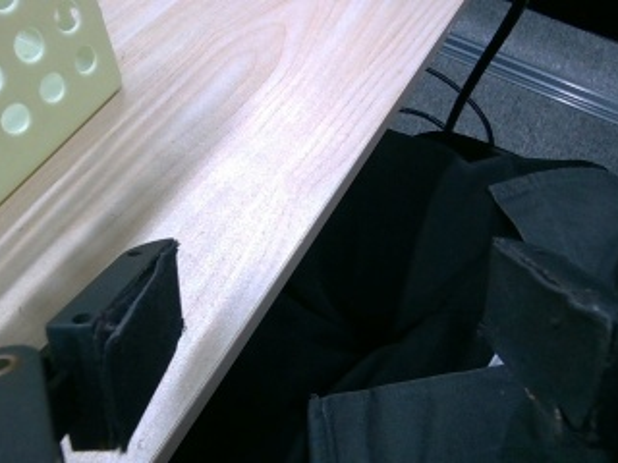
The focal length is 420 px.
> Distance between pixel <393, 303> and pixel <130, 292> please
A) 0.570 metres
B) 0.939 metres
C) 0.210 metres
D) 0.346 metres
C) 0.210 metres
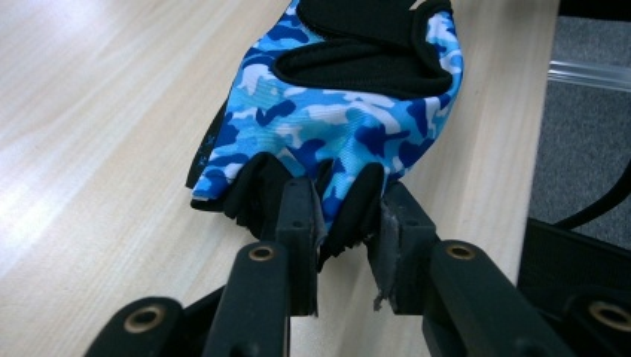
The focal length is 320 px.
> Distance between pixel <298, 226> and pixel <31, 213> please
A) 0.099 metres
B) 0.242 metres
C) 0.155 metres
C) 0.155 metres
